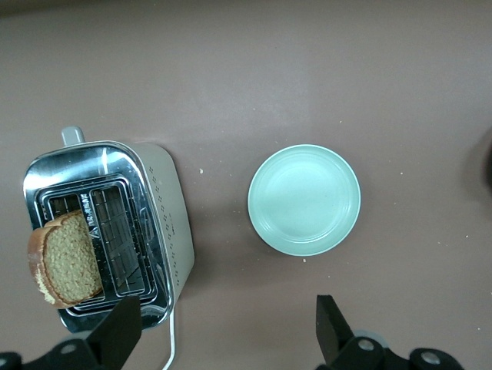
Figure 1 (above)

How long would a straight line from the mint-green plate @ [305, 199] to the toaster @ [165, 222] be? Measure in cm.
26.0 cm
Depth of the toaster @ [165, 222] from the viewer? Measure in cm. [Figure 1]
39.7 cm
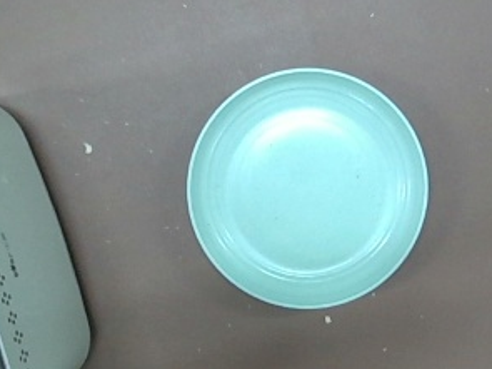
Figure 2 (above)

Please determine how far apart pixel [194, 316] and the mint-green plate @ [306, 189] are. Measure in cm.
14.9 cm
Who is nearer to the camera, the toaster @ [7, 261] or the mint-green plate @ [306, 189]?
the toaster
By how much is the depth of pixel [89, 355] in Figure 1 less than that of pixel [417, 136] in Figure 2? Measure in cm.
44.8 cm
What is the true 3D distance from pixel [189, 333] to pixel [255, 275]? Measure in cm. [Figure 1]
17.6 cm
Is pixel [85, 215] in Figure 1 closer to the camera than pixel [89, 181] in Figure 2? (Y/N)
Y
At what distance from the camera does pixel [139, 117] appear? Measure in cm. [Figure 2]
56.0 cm
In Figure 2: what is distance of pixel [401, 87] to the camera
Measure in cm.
54.6 cm
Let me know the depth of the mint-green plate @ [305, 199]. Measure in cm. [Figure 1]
54.2 cm
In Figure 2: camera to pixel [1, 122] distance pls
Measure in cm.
51.9 cm
